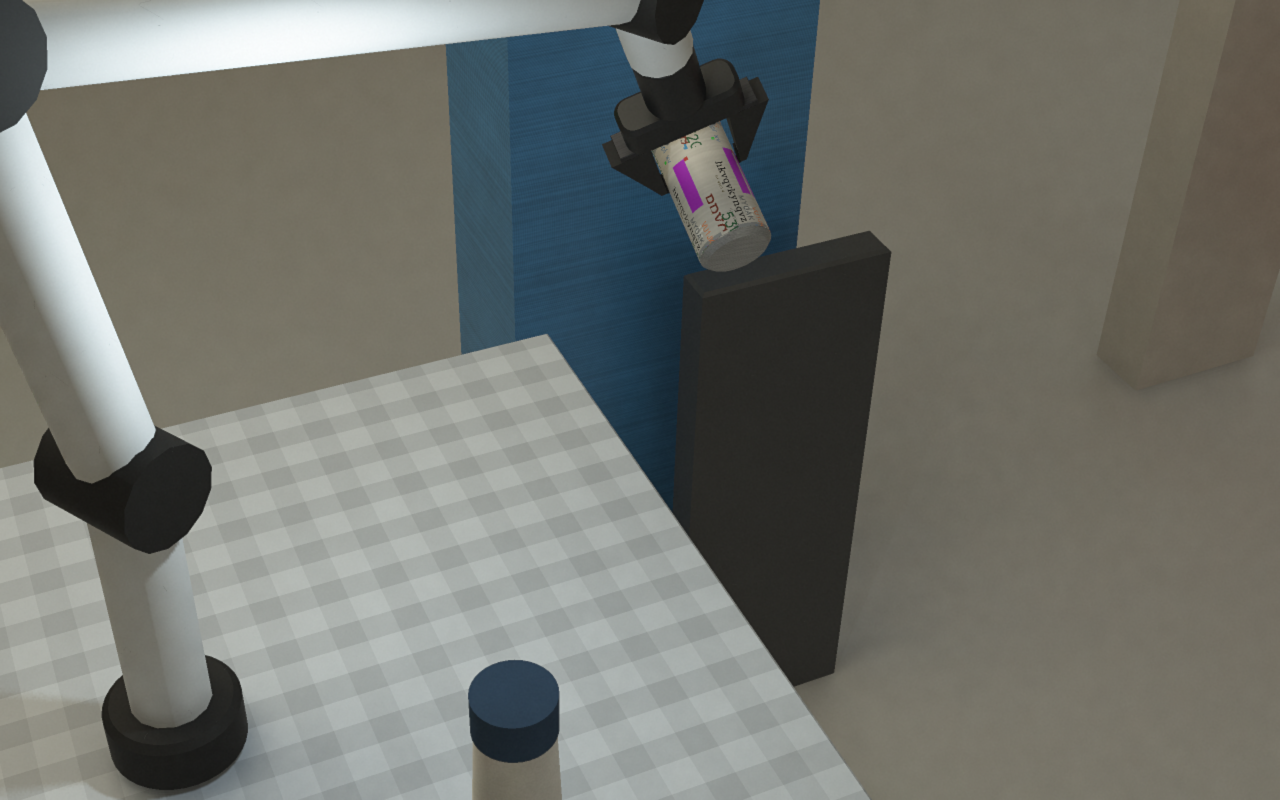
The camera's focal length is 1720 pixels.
distance camera to the spot at <240, 63>: 0.75m
depth of the spot at <161, 773>: 0.89m
distance from the can at <713, 199> to the spot at <161, 773>: 0.53m
direct distance the spot at <1097, 573>–the spot at <240, 63>: 1.90m
distance camera to the spot at <1022, 295>: 2.96m
